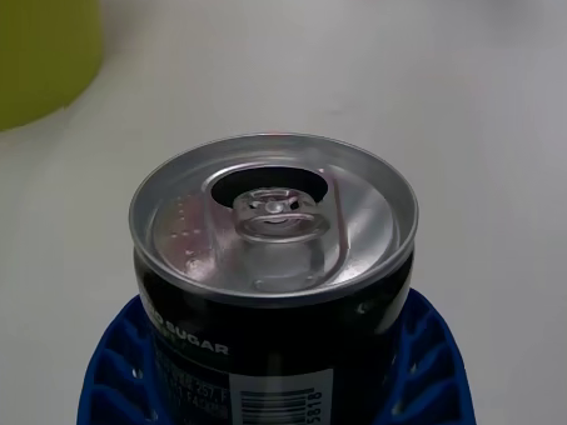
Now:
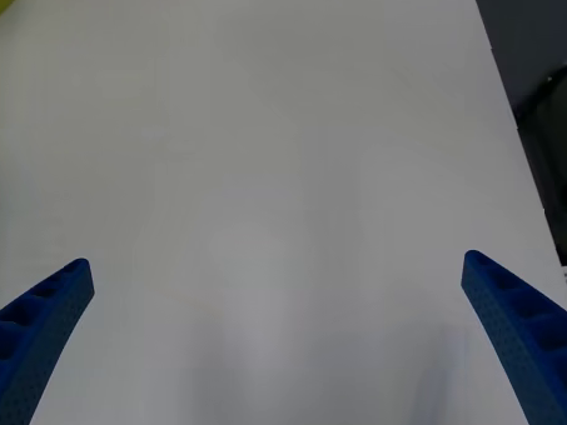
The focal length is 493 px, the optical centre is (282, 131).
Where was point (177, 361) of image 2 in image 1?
out of view
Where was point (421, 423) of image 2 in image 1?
out of view
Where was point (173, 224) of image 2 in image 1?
out of view
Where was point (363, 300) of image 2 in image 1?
out of view
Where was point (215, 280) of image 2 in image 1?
out of view
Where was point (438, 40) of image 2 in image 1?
out of view
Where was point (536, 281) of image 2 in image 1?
out of view
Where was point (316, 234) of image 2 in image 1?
out of view
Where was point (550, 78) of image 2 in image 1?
out of view
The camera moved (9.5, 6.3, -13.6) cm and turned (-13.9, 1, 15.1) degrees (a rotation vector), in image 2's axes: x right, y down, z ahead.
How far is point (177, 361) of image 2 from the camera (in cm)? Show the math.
Match in image 1: out of view, so can't triangulate
Depth by eye ≈ 32.3 cm
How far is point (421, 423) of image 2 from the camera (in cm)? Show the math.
Match in image 1: out of view, so can't triangulate
Depth by eye ≈ 30.5 cm
